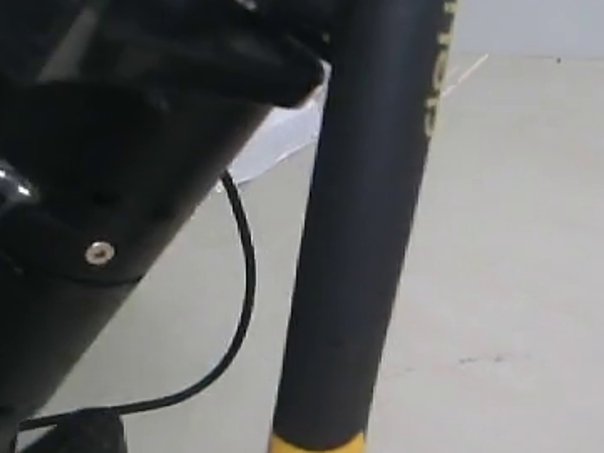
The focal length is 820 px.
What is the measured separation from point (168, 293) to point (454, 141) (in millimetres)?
375

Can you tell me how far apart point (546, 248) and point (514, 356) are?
0.362 feet

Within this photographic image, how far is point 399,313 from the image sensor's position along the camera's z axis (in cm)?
67.1

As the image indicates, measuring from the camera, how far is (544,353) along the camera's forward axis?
0.543 meters

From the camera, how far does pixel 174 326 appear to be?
899mm

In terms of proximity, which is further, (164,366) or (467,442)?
(164,366)

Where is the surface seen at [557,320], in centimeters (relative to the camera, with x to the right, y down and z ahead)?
(17.8, 6.5, 55.9)

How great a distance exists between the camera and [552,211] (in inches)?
25.86

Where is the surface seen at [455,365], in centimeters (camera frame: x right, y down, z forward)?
(11.1, 10.0, 58.4)

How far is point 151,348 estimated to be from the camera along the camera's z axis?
0.890 meters

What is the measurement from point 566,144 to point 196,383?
1.330ft

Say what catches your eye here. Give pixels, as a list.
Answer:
- black cable [226, 361]

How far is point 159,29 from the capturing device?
15.8 cm

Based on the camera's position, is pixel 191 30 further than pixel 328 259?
Yes

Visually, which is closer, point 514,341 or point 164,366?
point 514,341

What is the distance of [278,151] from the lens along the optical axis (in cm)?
109.1

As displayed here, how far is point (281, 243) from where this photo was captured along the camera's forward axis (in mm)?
892

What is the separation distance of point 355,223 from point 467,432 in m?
0.435
